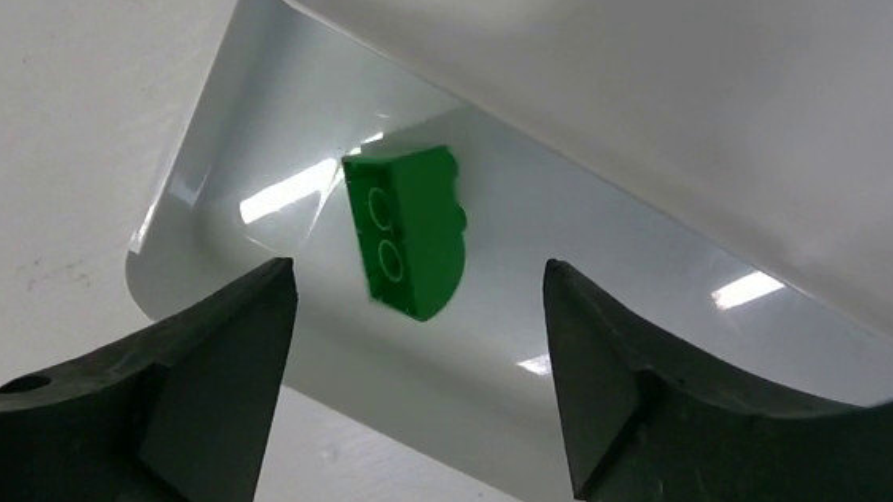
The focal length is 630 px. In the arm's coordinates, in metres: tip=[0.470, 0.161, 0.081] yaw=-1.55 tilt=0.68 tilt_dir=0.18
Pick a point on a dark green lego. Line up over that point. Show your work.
Dark green lego: pixel (407, 215)
Going straight down, the gripper lands at: (441, 230)
Gap right in the picture ≈ -0.008 m
Gap up in the picture ≈ 0.007 m
Picture right, in the arm's axes = (cos(yaw), sin(yaw)) = (cos(-1.55), sin(-1.55)) = (0.021, -1.000)
Picture up, in the arm's axes = (-sin(yaw), cos(yaw)) = (1.000, 0.021)
Move = gap right × picture right + gap up × picture up = -0.008 × (0.021, -1.000) + 0.007 × (1.000, 0.021) = (0.007, 0.008) m
New position = tip + move = (0.470, 0.161) + (0.007, 0.008) = (0.477, 0.169) m
Distance to move = √(0.007² + 0.008²) = 0.011 m
Lined up before the move (within 0.02 m)? 0.011 < 0.02, so yes
